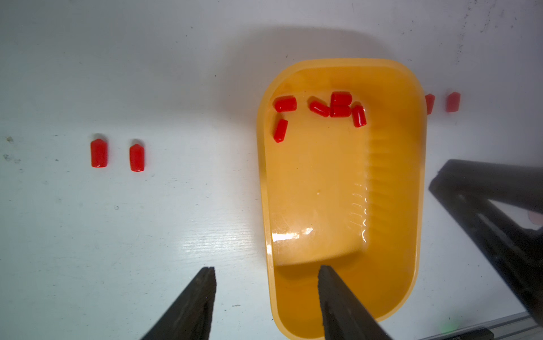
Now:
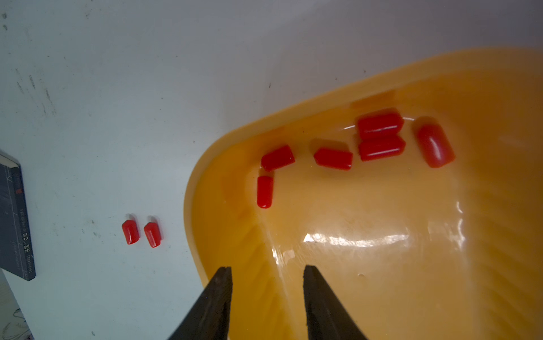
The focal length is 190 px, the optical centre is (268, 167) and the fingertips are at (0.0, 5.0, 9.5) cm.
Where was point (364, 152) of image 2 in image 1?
[333, 113]
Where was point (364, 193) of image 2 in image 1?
[327, 138]
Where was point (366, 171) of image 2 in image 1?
[331, 124]
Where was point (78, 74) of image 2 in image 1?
out of view
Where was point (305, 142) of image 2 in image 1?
[305, 97]
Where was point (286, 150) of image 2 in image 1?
[293, 100]
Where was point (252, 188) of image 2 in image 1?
[268, 125]
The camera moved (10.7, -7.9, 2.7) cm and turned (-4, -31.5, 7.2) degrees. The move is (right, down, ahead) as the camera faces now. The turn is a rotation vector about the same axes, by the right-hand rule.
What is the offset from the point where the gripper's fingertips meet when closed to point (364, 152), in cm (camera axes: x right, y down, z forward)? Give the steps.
Match in image 1: (333, 113)
Lens distortion: small
Without the rotation = (333, 113) rotated by (4, 31.5, -7.2) degrees = (488, 48)
Parallax in x = 488 - 364 = 124 px
Pixels from centre = 488 - 268 = 220 px
Depth = (focal length * move right - pixels from centre * move ahead) / parallax = (190 * 10.7 - 220 * 2.7) / 124 = (2033 - 594) / 124 = 1439 / 124 = 11.6 cm
Right of the camera = (x - centre x) * depth / focal length = (364 - 268) * 11.6 / 190 = 5.9 cm
Down from the camera = (y - centre y) * depth / focal length = (152 - 167) * 11.6 / 190 = -0.9 cm
From the fingertips = (right, down, depth) - fingertips = (5.9, -0.9, 11.6) - (0.0, 5.0, 9.5) = (5.9, -5.9, 2.1) cm
Between the fingers? no
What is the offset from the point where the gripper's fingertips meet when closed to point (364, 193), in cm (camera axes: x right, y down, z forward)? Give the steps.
Match in image 1: (327, 138)
Lens distortion: small
Without the rotation = (327, 138) rotated by (4, 31.5, -7.2) degrees = (479, 89)
Parallax in x = 479 - 364 = 115 px
Pixels from centre = 479 - 268 = 211 px
Depth = (focal length * move right - pixels from centre * move ahead) / parallax = (190 * 10.7 - 211 * 2.7) / 115 = (2033 - 569.7) / 115 = 1463.3 / 115 = 12.7 cm
Right of the camera = (x - centre x) * depth / focal length = (364 - 268) * 12.7 / 190 = 6.4 cm
Down from the camera = (y - centre y) * depth / focal length = (193 - 167) * 12.7 / 190 = 1.7 cm
From the fingertips = (right, down, depth) - fingertips = (6.4, 1.7, 12.7) - (0.0, 5.0, 9.5) = (6.4, -3.3, 3.2) cm
Between the fingers? no
